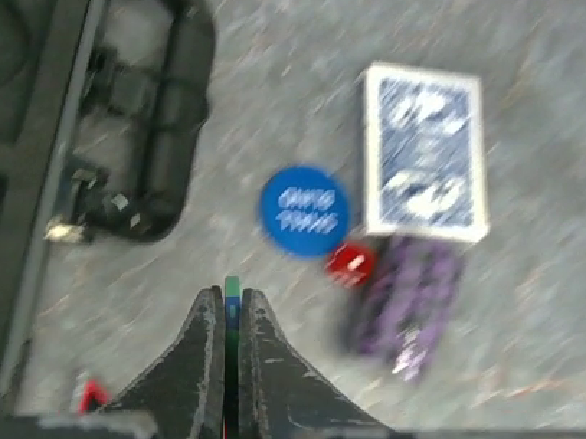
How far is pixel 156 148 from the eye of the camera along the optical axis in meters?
0.29

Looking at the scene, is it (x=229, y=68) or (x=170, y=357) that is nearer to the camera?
(x=170, y=357)

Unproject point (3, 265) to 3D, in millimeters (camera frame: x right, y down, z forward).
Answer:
(-112, 18, 231)

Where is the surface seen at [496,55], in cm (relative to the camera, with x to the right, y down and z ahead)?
(12.1, -9.8, 38.5)

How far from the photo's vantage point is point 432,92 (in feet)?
1.13

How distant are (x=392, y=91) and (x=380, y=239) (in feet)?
0.26

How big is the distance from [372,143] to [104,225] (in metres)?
0.14

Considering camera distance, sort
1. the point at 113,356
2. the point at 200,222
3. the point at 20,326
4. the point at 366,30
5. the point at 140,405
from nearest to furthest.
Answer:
1. the point at 140,405
2. the point at 20,326
3. the point at 113,356
4. the point at 200,222
5. the point at 366,30

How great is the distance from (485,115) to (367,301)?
141 mm

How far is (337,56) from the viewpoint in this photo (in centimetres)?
35.3

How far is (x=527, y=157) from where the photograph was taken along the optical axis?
37.6cm

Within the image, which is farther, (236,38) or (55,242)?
(236,38)

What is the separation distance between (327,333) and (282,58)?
150mm

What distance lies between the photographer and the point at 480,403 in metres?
0.34

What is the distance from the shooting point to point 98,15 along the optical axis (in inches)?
10.29

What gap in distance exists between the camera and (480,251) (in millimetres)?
355

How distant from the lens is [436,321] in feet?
0.97

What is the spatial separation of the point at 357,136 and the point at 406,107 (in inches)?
1.18

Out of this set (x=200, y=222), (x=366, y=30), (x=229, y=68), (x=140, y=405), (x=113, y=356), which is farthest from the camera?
(x=366, y=30)

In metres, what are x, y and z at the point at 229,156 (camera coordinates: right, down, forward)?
(-0.033, -0.033, 0.322)

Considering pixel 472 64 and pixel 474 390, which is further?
pixel 472 64

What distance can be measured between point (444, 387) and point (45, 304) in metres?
0.21

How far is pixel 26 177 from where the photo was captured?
0.787ft
